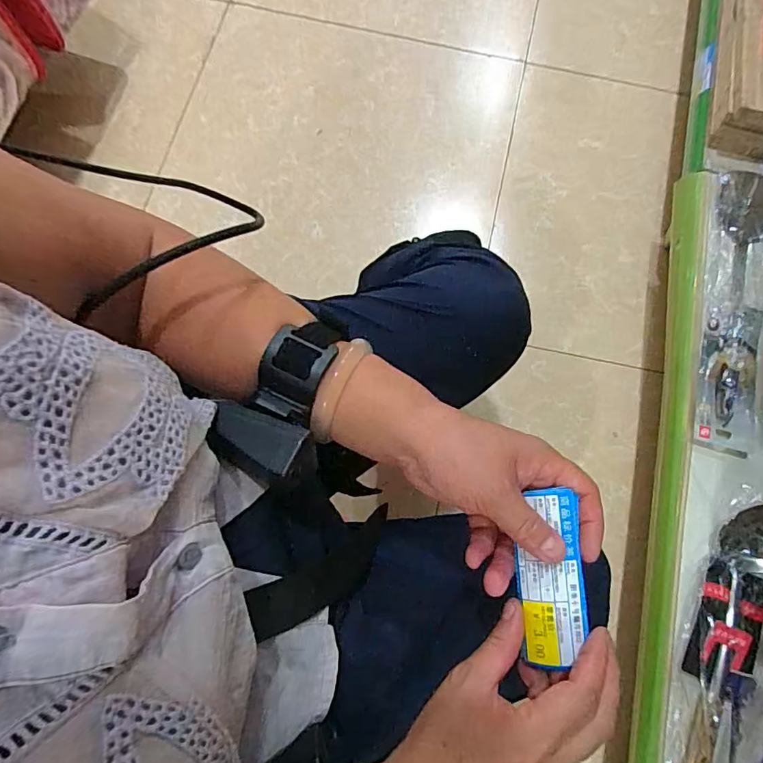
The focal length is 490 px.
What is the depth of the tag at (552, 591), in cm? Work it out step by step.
Edges: (542, 489), (558, 672)
True size: about 10.7 cm
Apparent size = sqrt((558 - 542)^2 + (672 - 489)^2) = 184 px
Distance = focal length * true size / apparent size = 490 * 10.7 / 184 = 28.5 cm
